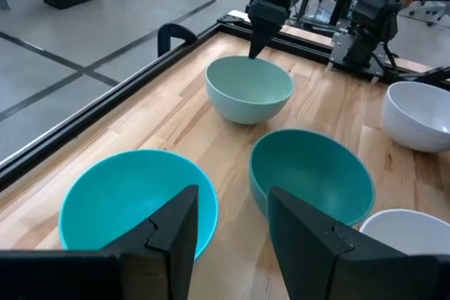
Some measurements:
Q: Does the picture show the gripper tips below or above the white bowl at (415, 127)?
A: Below.
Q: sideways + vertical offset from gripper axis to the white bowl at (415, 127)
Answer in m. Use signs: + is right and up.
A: +0.306, -0.051
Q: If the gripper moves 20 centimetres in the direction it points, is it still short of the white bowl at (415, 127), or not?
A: Yes.
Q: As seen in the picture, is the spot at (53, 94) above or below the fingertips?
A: Above.
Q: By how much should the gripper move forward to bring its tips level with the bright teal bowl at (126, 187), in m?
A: 0.183
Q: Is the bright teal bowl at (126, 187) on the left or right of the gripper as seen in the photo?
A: left
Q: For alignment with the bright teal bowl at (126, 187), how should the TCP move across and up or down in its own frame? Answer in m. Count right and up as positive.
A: -0.111, -0.089
